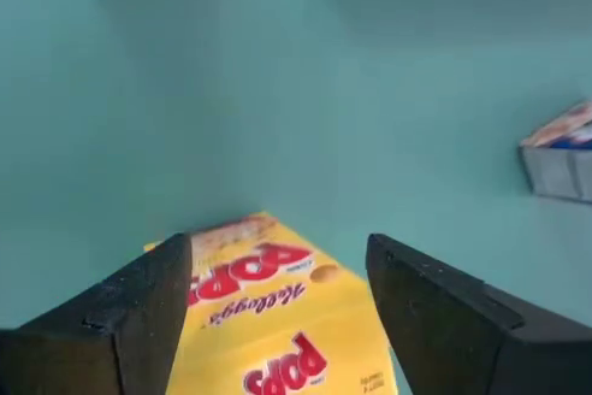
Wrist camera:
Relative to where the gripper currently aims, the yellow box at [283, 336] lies zero centimetres right and two centimetres down.
